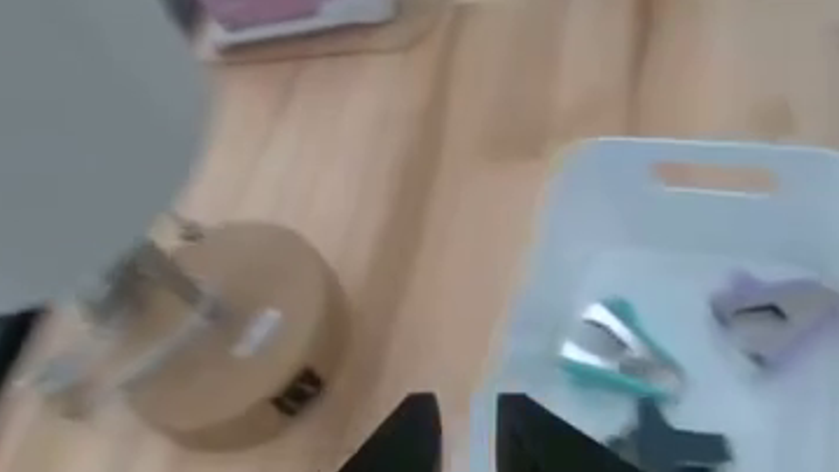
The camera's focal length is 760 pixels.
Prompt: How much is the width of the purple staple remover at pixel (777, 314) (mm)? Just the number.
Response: 48

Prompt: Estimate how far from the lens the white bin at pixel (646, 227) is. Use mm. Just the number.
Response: 394

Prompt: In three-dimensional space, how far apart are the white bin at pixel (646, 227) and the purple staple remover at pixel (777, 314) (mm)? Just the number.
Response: 76

